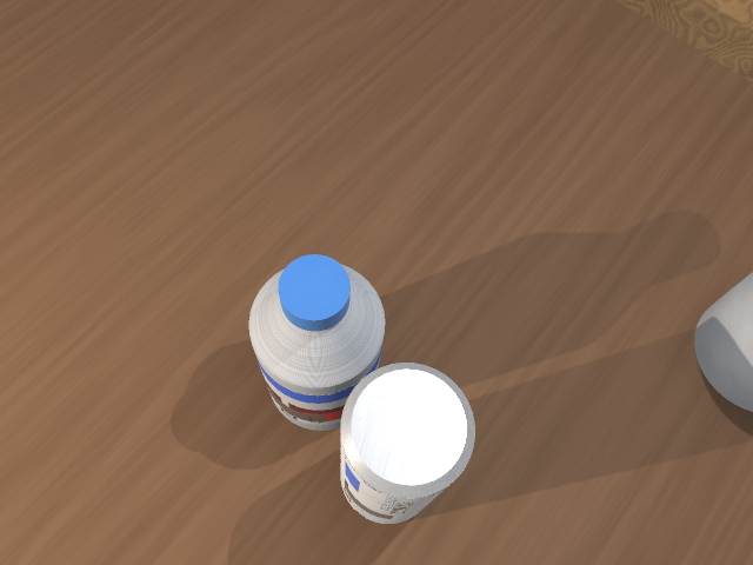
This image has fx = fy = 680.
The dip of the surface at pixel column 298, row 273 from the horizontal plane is 0°.
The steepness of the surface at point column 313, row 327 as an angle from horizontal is 89°.
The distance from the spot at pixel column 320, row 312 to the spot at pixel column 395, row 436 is 0.06m.
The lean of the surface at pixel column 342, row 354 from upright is 35°.
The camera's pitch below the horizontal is 66°.
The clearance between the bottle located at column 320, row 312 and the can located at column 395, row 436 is 0.01m.
